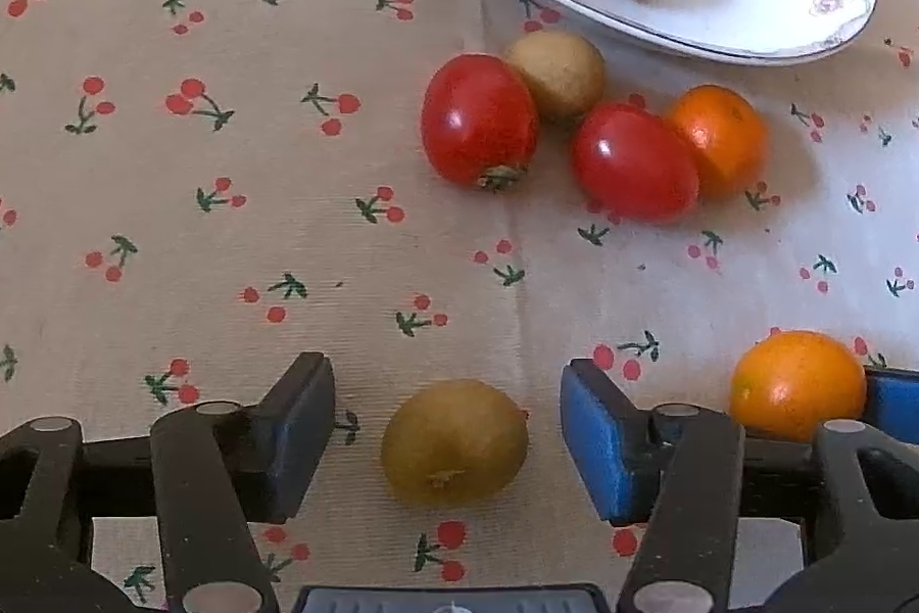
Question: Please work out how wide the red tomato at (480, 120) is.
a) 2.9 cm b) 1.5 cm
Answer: a)

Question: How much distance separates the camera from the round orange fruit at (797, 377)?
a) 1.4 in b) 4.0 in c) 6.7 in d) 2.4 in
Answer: c)

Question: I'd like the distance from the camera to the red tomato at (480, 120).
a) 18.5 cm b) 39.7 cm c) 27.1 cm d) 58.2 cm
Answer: a)

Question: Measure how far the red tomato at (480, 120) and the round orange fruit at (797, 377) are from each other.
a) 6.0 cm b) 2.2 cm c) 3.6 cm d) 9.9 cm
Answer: d)

